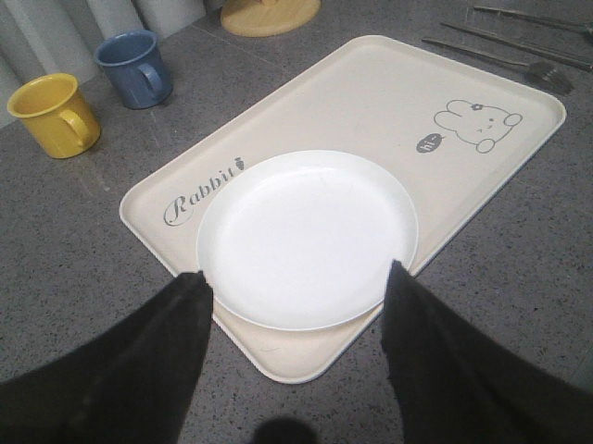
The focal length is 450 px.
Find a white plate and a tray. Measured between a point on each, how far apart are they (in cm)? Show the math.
White plate: pixel (301, 238), depth ≈ 39.0 cm
Tray: pixel (447, 125), depth ≈ 45.9 cm
Offset in the image plane ≈ 18.3 cm
Depth offset = 45.9 - 39.0 = 6.9 cm
Distance = √(offset in the image plane² + depth offset²) = √(18.3² + 6.9²) = 19.6 cm
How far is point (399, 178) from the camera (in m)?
0.42
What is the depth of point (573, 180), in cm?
39.3
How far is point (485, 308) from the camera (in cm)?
33.0
